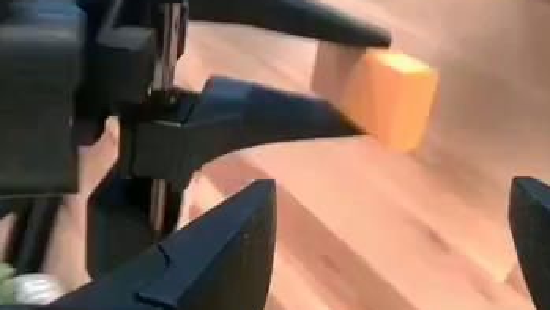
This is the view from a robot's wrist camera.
- What is the Euclidean distance between the point at <523, 96> and the point at <130, 161>, in cm? A rough figure will do.
= 19
- What is the Euclidean distance between the point at <331, 304> and the point at <514, 228>, in cm? A rough figure will do.
= 25
- What is the Euclidean distance between the point at <495, 76> and the point at <222, 49>, in cm? A rough figure will do.
= 24
- the point at <495, 76> further than 15cm from cam
= Yes
